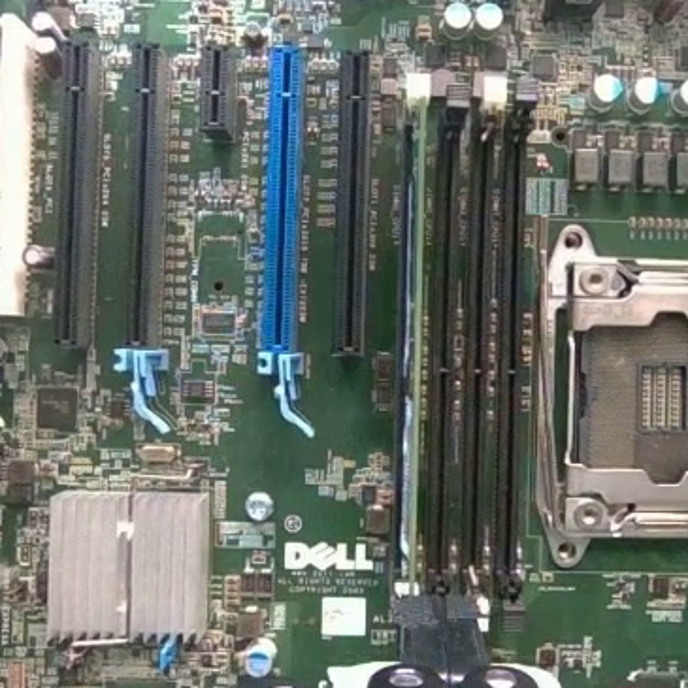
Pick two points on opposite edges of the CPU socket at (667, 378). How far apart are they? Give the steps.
Real size ≈ 8.5 cm
Edges: (666, 537), (669, 260)
Size in the image = √((669 − 666)² + (537 − 260)²) = 277 px
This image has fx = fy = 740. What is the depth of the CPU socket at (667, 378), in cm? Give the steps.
Distance = focal length × real size / size in the image = 740 × 8.5 / 277 = 22.7 cm
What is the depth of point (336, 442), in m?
0.228
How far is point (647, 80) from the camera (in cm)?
22.5
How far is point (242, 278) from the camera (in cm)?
22.8
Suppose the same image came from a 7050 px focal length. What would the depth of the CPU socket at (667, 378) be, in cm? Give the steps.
Distance = focal length × real size / size in the image = 7050 × 8.5 / 277 = 216.3 cm
